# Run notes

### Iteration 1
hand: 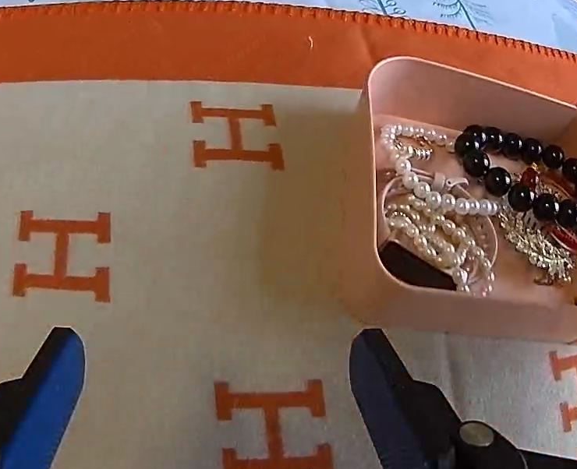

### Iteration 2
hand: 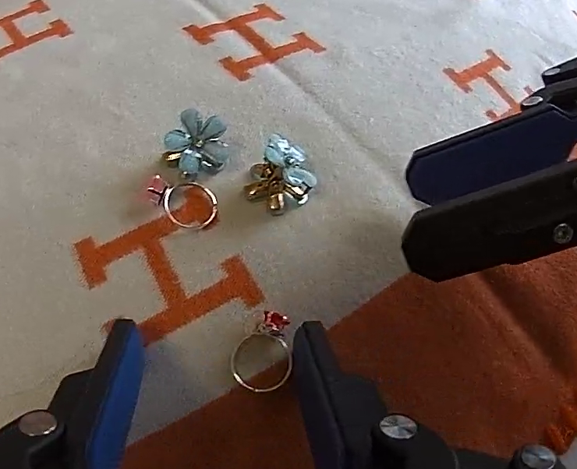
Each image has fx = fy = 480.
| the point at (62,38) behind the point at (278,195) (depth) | 1.3in |
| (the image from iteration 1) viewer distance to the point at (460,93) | 9.9in |
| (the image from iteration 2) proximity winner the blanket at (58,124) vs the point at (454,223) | The point at (454,223) |
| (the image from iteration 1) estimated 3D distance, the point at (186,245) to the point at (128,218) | 1.2in |
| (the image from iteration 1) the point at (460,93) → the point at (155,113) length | 6.7in |
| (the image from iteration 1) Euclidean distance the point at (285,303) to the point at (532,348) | 5.3in |
